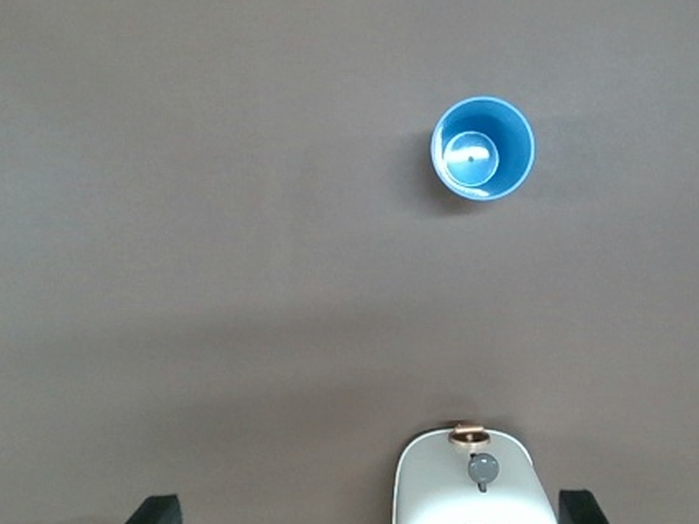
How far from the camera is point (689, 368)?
0.606 meters

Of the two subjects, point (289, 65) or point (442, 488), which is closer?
point (442, 488)

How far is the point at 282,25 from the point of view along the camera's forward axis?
618 millimetres

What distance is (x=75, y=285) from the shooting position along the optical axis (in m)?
0.663

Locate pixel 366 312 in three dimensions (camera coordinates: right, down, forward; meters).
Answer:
(0.018, 0.050, 0.635)

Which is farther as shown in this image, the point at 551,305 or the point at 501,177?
the point at 551,305

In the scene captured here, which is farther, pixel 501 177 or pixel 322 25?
pixel 322 25

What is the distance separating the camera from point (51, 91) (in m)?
0.648

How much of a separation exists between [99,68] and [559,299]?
50.0 cm

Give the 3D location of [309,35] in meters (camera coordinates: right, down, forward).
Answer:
(-0.037, -0.216, 0.617)

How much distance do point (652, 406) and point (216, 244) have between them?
465mm

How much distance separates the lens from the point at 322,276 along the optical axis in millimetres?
637

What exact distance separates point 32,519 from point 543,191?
0.625 metres

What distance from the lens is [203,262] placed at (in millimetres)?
648

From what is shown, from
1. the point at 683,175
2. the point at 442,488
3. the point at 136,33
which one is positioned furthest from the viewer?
the point at 136,33

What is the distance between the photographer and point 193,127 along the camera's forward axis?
2.087 feet

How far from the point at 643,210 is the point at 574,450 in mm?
252

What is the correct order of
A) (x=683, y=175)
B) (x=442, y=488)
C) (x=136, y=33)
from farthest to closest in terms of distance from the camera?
(x=136, y=33) > (x=683, y=175) > (x=442, y=488)

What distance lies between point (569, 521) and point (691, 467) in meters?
0.590

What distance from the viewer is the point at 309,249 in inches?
25.02

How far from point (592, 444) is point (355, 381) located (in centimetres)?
25.0

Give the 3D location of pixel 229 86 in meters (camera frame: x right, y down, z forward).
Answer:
(-0.113, -0.169, 0.629)

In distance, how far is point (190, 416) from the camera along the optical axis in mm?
664
